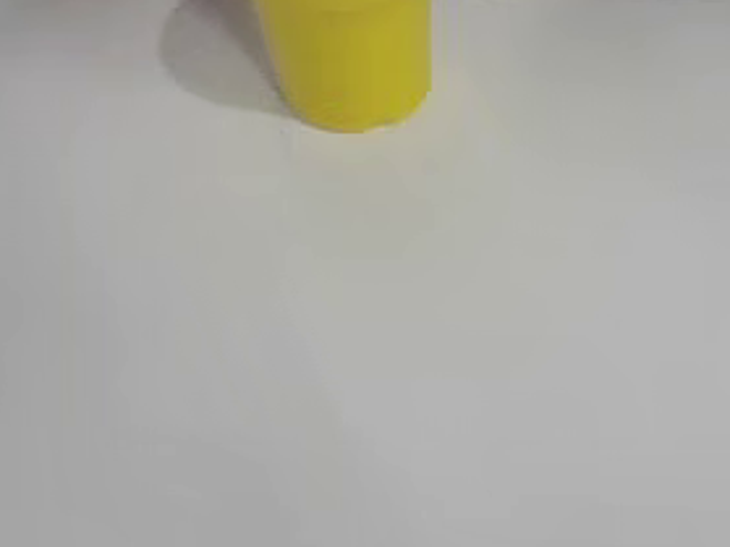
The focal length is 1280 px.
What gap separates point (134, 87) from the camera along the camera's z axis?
16.90 inches

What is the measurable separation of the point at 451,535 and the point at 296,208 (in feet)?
0.396

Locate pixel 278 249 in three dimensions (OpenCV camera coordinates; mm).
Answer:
(-25, -7, 377)

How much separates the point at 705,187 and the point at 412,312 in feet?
0.317

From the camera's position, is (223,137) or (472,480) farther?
(223,137)

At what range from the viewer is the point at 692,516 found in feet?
0.995

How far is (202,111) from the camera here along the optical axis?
1.373 ft

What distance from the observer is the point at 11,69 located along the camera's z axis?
441 mm

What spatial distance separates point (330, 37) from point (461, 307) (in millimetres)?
87

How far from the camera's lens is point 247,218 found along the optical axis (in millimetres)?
386

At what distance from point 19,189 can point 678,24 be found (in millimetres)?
215

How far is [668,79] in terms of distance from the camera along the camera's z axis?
0.406m

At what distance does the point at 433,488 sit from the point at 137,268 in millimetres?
114

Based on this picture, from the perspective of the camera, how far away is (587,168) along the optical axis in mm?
384

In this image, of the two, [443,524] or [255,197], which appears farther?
[255,197]

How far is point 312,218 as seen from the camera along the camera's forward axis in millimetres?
383

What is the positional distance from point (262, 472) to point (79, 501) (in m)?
0.045

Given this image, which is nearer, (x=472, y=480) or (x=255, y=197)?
(x=472, y=480)

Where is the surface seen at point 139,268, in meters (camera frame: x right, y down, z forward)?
(-0.063, -0.001, 0.377)

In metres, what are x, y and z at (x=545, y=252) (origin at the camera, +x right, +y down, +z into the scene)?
(0.051, -0.006, 0.364)

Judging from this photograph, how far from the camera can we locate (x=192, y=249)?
380 millimetres
